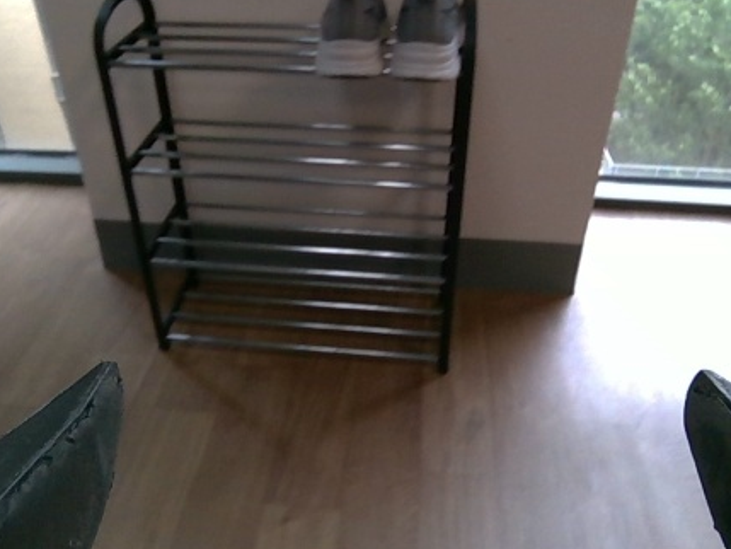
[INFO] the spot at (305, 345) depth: 109 centimeters
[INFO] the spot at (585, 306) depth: 118 centimeters
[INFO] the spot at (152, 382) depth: 102 centimeters
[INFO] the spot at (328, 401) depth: 99 centimeters
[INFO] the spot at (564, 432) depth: 95 centimeters
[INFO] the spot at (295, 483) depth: 88 centimeters
